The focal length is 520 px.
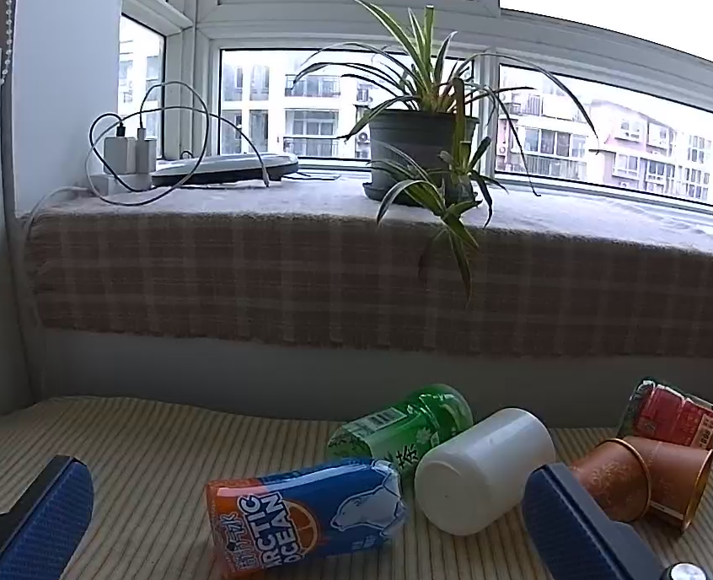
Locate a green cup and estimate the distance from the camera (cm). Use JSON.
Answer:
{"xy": [400, 429], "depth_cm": 39.2}

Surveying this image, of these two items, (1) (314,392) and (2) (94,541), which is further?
(1) (314,392)

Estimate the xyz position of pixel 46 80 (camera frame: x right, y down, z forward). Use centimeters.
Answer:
(-36.6, -26.2, 51.4)

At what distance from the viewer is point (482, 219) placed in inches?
21.27

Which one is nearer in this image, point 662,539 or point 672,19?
point 662,539

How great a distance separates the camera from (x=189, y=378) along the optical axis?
0.538 metres

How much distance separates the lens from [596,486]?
326 mm

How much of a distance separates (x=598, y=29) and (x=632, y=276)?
98.9cm

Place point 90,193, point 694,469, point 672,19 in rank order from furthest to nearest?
point 672,19 → point 90,193 → point 694,469

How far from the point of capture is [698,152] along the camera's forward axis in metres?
1.264

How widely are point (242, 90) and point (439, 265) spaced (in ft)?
2.967

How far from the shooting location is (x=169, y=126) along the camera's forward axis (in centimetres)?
111.5

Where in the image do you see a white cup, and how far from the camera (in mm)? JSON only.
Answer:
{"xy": [485, 480], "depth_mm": 327}

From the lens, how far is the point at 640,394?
42.5 cm

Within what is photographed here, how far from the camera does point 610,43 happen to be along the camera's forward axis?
114.8 cm

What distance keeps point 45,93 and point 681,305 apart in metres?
0.796

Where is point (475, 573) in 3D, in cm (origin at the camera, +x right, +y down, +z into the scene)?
(8.6, 19.2, 31.4)

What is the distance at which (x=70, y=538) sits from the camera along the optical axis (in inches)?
3.42

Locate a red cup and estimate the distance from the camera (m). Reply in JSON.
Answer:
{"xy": [675, 475], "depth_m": 0.339}

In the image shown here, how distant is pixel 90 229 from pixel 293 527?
1.237 ft
